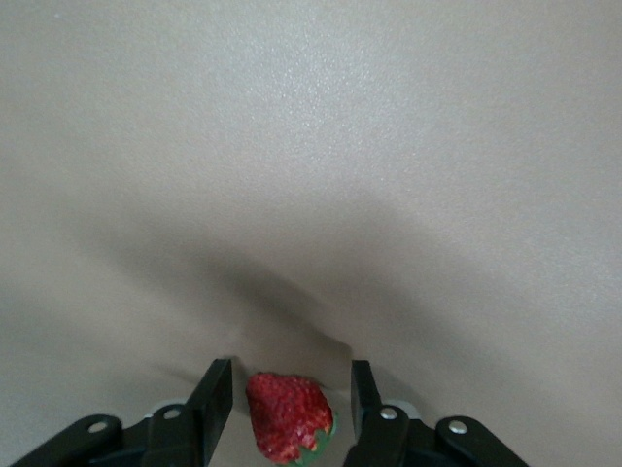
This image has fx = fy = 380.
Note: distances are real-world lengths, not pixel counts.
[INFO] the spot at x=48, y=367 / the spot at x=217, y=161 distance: 4 inches
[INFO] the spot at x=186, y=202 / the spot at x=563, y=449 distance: 7 inches
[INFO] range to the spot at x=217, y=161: 6 inches
